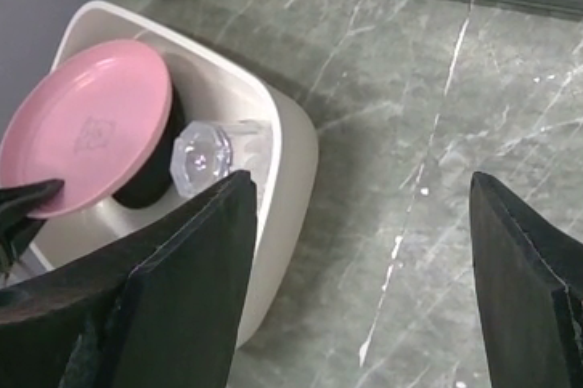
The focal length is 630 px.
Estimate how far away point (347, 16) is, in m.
0.554
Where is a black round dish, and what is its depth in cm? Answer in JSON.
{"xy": [153, 178], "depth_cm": 62.2}
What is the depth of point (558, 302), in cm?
7.5
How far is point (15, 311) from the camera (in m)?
0.068
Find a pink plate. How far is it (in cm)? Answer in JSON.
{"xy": [89, 125], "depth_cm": 64.1}
